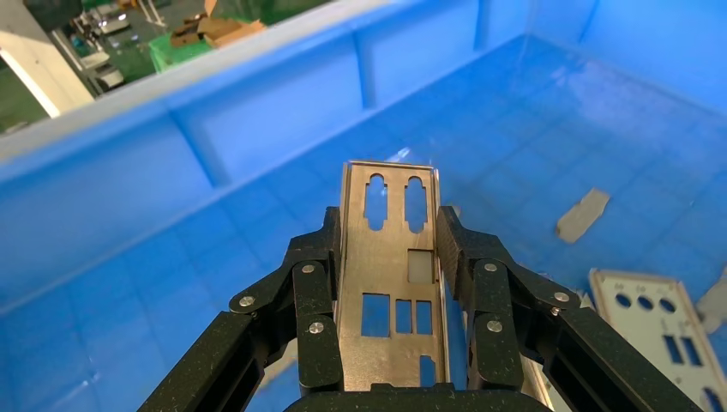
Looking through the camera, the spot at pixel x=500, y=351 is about 8.4 centimetres away.
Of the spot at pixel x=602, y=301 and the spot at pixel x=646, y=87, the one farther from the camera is the spot at pixel x=646, y=87.
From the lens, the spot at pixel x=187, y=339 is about 18.8 centimetres away.
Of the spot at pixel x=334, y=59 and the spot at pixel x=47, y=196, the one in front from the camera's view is the spot at pixel x=47, y=196.
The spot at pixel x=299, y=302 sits 10.2 centimetres from the camera.
